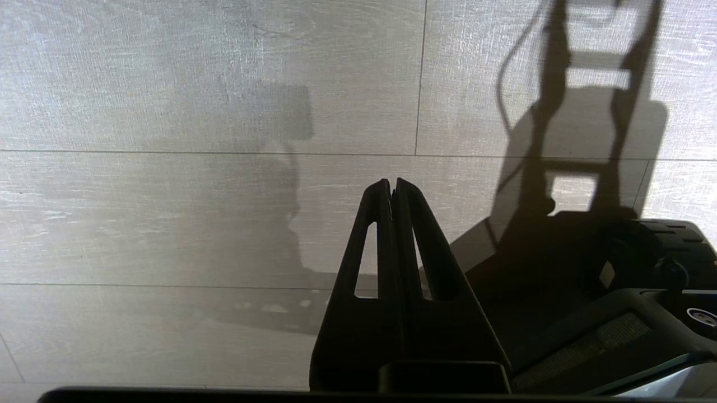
- Determine whether pixel (652,136) is located at a distance greater than 100 centimeters from the camera. (Y/N)
- N
- Which is the more distant of pixel (252,343) and pixel (675,221)?
- pixel (252,343)
- How far does the camera sit from pixel (539,174) (cm)?
- 43.7 centimeters
- From where this photo was taken, how far away is pixel (591,230) (cm)?
- 46.7 centimeters
- As seen in the photo, which lies farther from the camera: pixel (420,73) or pixel (57,249)?
- pixel (57,249)
- Straight-line distance, pixel (591,230) to pixel (539,174) (cm)?
- 11.2 centimeters
